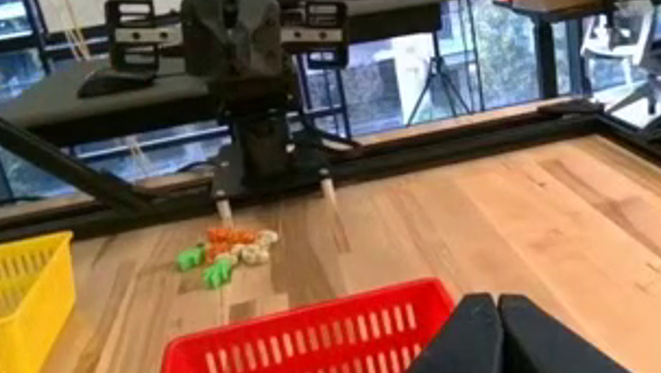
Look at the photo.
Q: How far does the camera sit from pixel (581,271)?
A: 489 mm
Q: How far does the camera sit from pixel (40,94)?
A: 1297 mm
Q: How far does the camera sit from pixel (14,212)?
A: 839 mm
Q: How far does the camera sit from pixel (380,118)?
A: 3628 mm
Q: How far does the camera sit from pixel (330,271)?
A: 572 mm
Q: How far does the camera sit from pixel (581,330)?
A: 421 mm
